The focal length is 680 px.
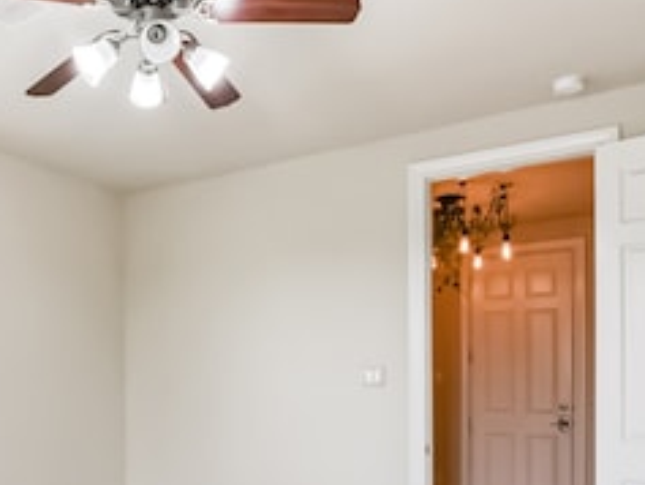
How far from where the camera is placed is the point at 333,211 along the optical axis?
14.3 ft

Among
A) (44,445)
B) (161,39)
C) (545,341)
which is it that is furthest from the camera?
(545,341)

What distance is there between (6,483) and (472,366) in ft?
14.8

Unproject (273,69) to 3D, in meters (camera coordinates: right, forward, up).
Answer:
(-0.26, 3.20, 0.73)

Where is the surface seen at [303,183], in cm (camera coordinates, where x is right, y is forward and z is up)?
(-17, 448, 33)

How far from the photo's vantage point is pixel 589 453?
6.18 metres

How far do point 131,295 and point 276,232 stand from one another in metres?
1.21

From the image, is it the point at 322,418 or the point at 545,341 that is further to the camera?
the point at 545,341

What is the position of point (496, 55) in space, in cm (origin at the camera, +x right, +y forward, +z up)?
(66, 331, 73)

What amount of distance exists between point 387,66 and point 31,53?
1528mm

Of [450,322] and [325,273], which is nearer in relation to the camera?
[325,273]

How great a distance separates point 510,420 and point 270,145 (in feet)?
12.3

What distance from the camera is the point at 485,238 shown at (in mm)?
5896

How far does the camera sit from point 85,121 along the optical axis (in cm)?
357

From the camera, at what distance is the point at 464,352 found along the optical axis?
6.82 metres

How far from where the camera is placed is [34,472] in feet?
12.5

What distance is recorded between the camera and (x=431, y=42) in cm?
311

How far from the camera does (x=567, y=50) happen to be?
3.34 metres

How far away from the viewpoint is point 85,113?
346cm

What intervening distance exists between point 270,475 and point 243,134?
2087mm

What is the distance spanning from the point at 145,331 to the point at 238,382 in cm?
85

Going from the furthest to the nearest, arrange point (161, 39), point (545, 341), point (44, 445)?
point (545, 341), point (44, 445), point (161, 39)

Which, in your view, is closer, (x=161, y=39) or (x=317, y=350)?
(x=161, y=39)
